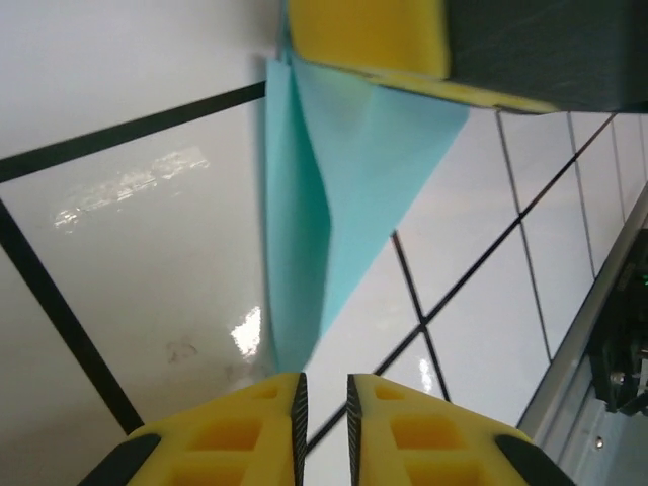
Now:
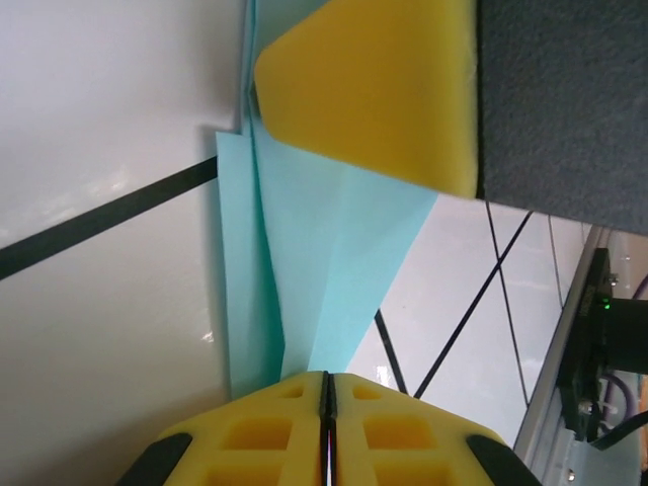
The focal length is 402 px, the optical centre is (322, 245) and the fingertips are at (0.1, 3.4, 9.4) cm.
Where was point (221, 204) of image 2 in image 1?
[266, 116]
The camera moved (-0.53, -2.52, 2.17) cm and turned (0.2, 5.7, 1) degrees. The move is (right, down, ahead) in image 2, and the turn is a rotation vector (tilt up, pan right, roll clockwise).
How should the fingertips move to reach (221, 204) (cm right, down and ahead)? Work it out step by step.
In image 1: (266, 116)
Lens distortion: small
Corrected for the turn = (266, 116) rotated by (-0.2, -5.7, -1) degrees = (222, 116)
Parallax in y = 116 - 204 = -88 px
Pixels from centre = 116 - 245 = -129 px
Depth = (focal length * move down - pixels from centre * move ahead) / parallax = (402 * (-2.52) - (-129) * 2.17) / (-88) = (-1013.04 - (-279.93)) / (-88) = -733.11 / (-88) = 8.3 cm
Right of the camera = (x - centre x) * depth / focal length = (221 - 322) * 8.3 / 402 = -2.1 cm
Down from the camera = (y - centre y) * depth / focal length = (204 - 245) * 8.3 / 402 = -0.8 cm
Offset = (right, down, depth) - fingertips = (-2.1, -0.8, 8.3) - (0.1, 3.4, 9.4) = (-2.2, -4.2, -1.1) cm
If I closed now, would that point be between the fingertips? no
